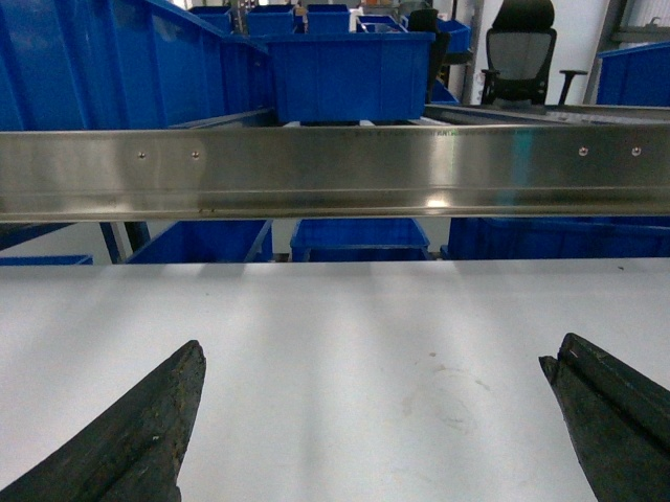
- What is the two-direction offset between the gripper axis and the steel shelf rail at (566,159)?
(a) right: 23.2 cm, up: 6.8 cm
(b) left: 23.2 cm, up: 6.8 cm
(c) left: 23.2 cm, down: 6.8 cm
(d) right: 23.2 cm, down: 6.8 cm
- (d) right: 23.2 cm, down: 6.8 cm
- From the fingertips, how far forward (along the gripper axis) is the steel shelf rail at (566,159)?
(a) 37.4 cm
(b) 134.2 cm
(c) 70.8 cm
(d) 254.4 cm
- (a) 37.4 cm
